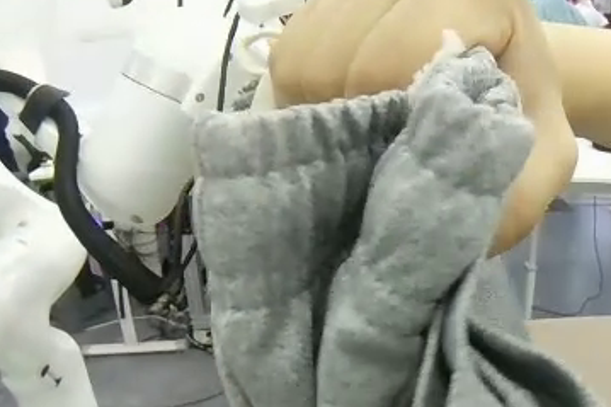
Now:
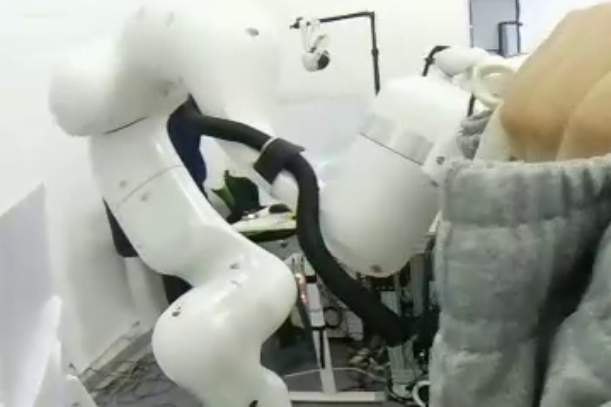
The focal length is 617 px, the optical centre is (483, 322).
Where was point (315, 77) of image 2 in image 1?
[119, 14]
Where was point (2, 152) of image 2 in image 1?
out of view
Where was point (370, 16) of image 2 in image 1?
out of view
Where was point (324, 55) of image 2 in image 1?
out of view
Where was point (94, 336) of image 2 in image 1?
out of view
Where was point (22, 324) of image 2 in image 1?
out of view
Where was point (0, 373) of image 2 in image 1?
out of view
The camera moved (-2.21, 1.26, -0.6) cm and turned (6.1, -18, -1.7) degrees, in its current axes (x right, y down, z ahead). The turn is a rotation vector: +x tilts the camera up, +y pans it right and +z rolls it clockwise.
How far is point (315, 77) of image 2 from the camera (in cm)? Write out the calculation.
In image 1: (119, 14)
Lens distortion: too large to triangulate
Depth ~ 244.3 cm
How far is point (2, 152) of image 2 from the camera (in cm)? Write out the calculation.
In image 1: out of view, so can't triangulate
Depth ~ 209.5 cm
